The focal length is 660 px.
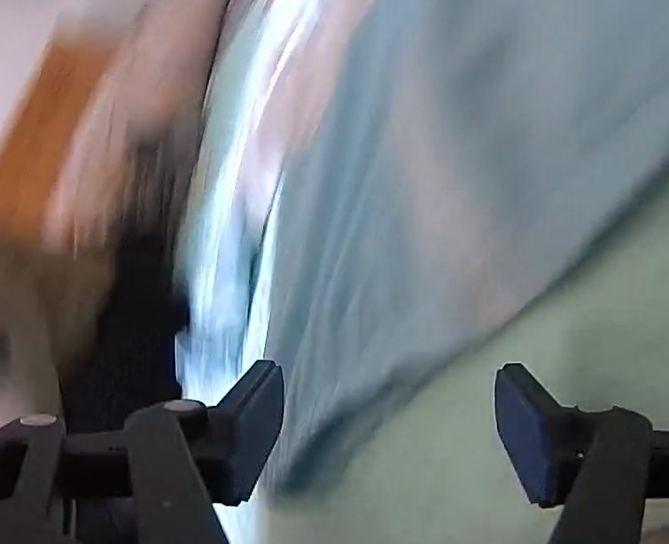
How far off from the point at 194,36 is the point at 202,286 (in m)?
1.16

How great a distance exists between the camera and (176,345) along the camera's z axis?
0.76 meters

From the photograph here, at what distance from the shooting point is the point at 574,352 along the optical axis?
16.3 centimetres

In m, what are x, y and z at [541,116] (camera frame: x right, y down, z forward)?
(0.063, -0.048, 0.192)

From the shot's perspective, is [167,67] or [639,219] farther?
[167,67]

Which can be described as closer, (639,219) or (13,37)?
(639,219)

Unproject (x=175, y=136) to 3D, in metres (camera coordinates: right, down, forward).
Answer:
(-0.299, -0.247, 1.191)

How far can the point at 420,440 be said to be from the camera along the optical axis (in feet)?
0.72

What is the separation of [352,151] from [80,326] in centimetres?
51.5

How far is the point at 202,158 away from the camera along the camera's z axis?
105.6 cm

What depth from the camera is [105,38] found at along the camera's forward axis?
2.41 metres

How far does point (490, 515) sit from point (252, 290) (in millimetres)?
333

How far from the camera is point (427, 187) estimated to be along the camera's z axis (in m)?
0.25

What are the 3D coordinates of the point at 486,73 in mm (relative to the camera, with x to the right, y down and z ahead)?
(54, -72, 228)

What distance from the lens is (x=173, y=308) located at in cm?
80.8

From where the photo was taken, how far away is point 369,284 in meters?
0.27

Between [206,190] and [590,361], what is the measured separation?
0.77m

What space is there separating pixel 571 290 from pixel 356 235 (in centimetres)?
14.1

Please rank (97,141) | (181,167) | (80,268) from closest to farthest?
(80,268) < (181,167) < (97,141)

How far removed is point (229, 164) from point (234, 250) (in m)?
0.23

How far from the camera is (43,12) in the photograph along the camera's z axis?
2.31 metres

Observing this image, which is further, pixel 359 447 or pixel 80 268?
pixel 80 268

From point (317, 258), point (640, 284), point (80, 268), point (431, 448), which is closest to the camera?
point (640, 284)
